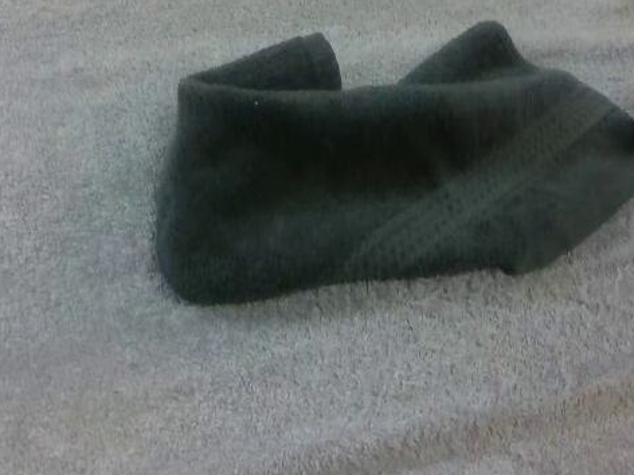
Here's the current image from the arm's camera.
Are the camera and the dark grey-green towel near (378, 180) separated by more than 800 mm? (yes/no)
No
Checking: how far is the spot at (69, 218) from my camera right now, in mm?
About 317 mm
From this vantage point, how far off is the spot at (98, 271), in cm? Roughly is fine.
About 31 cm
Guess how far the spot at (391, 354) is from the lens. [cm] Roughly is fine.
About 31 cm
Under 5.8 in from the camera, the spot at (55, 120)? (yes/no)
No
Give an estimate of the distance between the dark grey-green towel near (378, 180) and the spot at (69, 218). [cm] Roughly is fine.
About 12 cm
